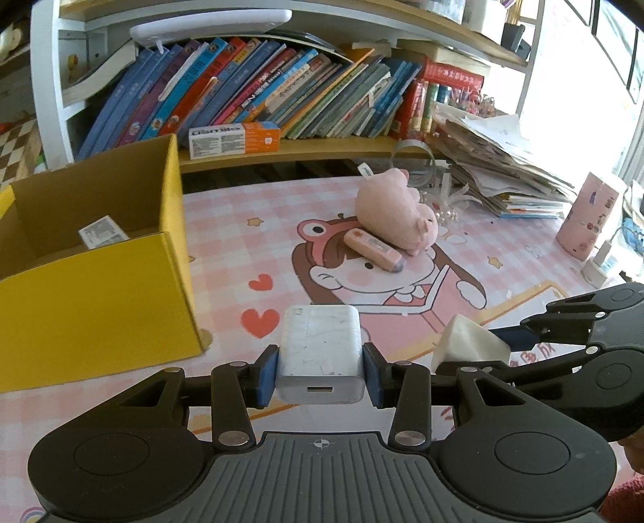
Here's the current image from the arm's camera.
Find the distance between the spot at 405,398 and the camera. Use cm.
roughly 8 cm
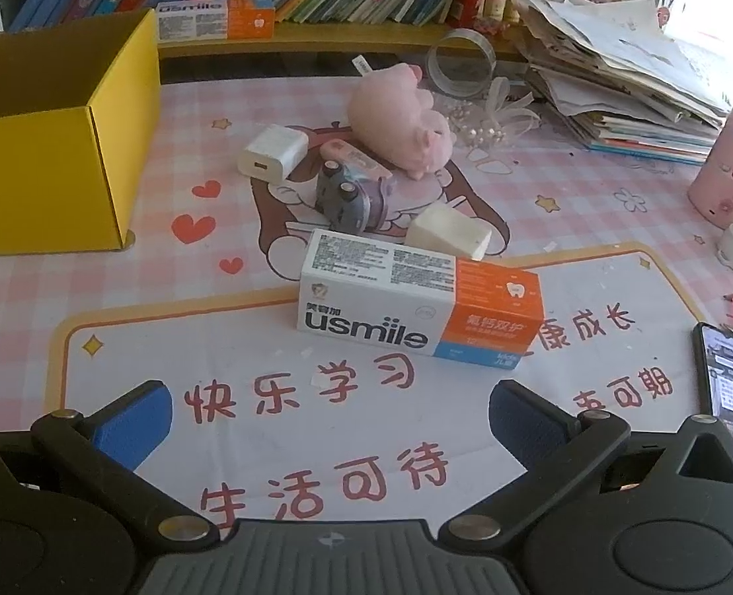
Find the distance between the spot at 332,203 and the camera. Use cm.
roughly 36 cm
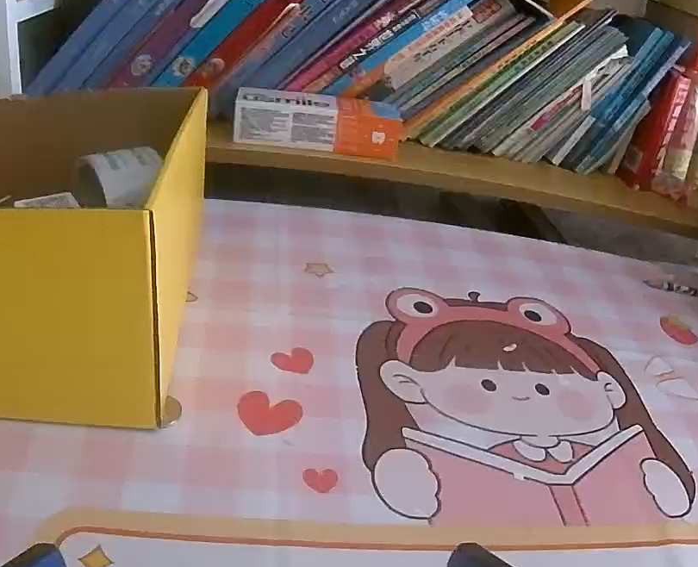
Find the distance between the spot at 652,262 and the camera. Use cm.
roughly 60 cm
